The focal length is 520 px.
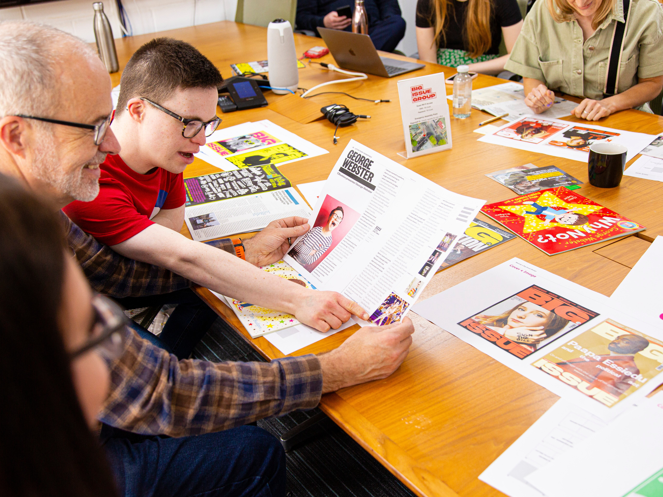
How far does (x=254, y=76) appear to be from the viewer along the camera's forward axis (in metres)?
2.61

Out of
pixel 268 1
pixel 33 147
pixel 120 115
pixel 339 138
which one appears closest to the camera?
pixel 33 147

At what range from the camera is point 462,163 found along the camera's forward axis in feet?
5.44

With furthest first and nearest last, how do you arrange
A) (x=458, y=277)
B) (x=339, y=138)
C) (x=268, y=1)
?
1. (x=268, y=1)
2. (x=339, y=138)
3. (x=458, y=277)

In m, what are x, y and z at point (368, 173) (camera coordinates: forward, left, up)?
(1.21, -0.09, 0.17)

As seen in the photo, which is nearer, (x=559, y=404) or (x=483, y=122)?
(x=559, y=404)

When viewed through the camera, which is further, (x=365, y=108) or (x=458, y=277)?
(x=365, y=108)

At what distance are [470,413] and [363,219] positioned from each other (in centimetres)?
51

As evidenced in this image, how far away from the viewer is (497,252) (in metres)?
1.22

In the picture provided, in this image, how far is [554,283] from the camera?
1.09 m

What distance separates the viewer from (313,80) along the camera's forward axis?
2571mm

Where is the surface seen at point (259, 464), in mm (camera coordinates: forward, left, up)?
(1040, 144, -437)

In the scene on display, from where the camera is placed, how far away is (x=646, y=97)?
1997mm

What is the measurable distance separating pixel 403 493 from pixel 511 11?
7.90ft

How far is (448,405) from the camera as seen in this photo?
847 mm

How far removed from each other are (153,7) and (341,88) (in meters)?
2.85

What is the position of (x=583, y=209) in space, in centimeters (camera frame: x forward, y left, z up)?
(136, -65, 10)

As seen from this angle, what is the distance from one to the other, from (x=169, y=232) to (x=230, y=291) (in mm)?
212

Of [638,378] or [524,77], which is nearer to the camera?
[638,378]

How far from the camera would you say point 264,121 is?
84.4 inches

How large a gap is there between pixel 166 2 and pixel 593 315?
4579 mm

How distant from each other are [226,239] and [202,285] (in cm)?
18

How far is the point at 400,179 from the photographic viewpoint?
115 centimetres
